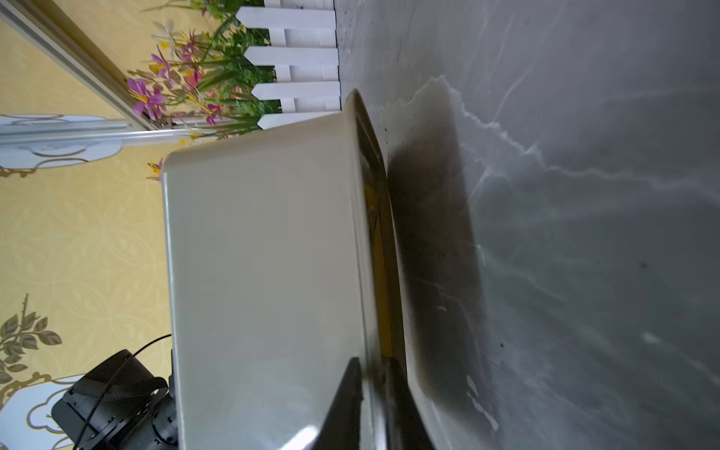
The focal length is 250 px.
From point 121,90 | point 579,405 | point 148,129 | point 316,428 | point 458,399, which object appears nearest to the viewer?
point 579,405

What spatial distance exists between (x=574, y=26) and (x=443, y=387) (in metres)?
0.17

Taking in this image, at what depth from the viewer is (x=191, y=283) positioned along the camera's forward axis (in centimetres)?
10.5

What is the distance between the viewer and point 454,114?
11.6cm

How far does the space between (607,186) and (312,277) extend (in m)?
0.09

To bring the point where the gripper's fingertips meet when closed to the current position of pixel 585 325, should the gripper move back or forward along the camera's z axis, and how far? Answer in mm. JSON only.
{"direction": "back", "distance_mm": 26}

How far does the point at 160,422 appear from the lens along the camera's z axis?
288mm

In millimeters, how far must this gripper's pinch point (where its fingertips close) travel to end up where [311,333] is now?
25

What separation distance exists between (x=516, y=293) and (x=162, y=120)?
0.87 metres

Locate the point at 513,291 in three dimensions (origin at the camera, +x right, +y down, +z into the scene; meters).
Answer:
(0.055, 0.023, 0.095)

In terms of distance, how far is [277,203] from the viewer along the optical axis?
0.10m

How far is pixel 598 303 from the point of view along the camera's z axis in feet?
0.21

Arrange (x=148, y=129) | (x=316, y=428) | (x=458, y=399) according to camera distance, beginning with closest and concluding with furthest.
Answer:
(x=316, y=428)
(x=458, y=399)
(x=148, y=129)

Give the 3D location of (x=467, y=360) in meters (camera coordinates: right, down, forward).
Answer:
(0.051, 0.064, 0.128)

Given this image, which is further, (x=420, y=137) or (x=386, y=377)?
(x=420, y=137)

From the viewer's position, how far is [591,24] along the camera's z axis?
6.0 cm

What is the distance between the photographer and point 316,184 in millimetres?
100

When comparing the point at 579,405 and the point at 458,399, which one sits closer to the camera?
the point at 579,405

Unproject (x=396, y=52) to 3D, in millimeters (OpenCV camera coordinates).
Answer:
(19, -108, 169)

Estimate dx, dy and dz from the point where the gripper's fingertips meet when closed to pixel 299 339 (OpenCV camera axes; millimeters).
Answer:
(-27, -10, 2)

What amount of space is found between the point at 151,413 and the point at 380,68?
1.414 ft

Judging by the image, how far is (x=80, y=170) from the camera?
0.67m

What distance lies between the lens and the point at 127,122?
66.3 centimetres

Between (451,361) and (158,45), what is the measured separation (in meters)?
0.62

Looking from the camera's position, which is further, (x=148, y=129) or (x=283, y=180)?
(x=148, y=129)

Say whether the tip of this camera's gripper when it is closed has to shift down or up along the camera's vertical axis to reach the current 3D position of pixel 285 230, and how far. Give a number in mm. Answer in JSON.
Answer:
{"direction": "up", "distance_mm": 49}

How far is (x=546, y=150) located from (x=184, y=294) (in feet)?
0.46
